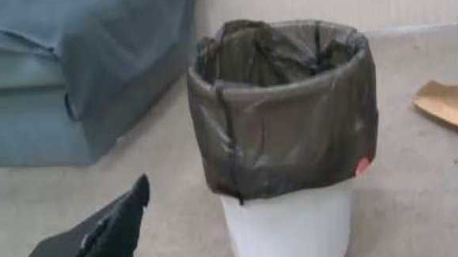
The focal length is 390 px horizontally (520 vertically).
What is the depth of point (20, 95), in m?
0.933
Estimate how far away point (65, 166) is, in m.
1.018
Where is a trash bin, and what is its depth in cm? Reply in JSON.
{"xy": [284, 97], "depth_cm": 47.0}
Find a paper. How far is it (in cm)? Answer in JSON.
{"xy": [457, 105], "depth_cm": 92.0}
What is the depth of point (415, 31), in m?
1.532
